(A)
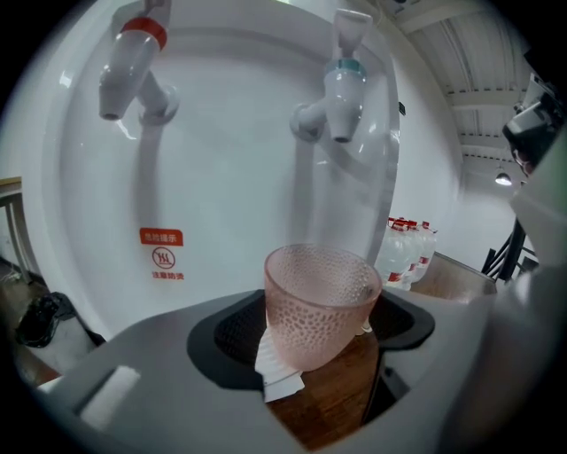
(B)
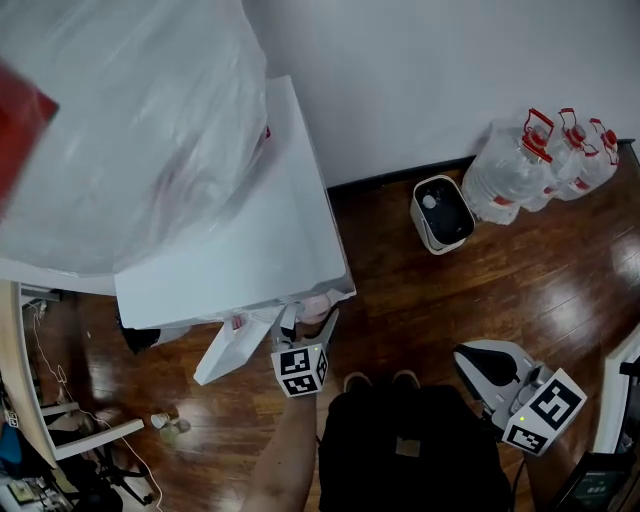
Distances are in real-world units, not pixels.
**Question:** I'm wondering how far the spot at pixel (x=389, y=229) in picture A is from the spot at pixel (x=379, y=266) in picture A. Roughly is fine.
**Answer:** 216 mm.

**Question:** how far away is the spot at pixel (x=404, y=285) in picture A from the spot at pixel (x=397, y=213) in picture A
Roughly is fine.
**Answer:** 509 mm.

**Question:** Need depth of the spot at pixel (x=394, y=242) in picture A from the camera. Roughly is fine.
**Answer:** 625 mm.

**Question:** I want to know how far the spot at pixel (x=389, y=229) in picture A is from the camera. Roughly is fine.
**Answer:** 638 mm.

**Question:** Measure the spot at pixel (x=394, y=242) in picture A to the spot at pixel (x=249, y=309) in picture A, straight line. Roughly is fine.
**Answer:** 845 mm.

